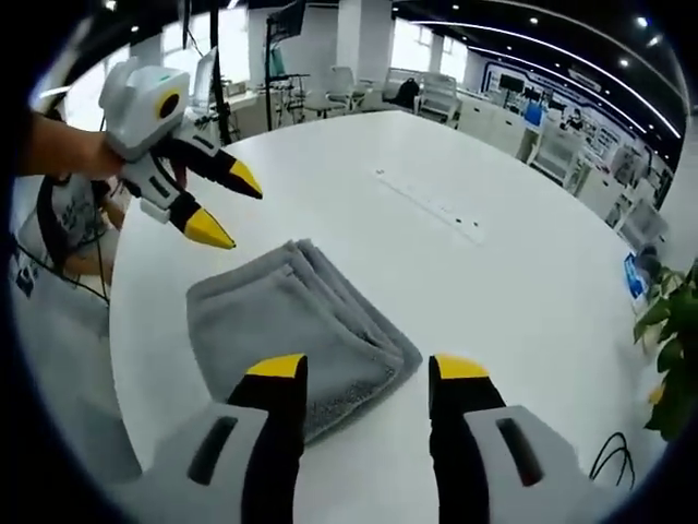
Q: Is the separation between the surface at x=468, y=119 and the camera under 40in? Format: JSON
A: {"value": false}
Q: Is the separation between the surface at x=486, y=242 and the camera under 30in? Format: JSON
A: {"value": true}
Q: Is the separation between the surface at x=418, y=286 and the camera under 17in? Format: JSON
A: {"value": true}
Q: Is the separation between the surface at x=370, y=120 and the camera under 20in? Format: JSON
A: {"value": false}
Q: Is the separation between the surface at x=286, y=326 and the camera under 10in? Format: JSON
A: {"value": true}
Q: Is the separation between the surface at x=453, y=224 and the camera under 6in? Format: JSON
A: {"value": false}
